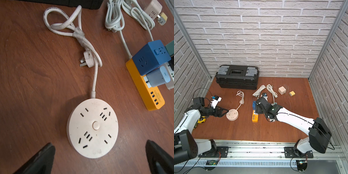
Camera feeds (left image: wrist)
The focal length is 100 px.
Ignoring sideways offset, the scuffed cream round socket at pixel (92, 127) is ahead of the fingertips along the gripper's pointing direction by 7cm.
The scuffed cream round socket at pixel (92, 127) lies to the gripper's left.
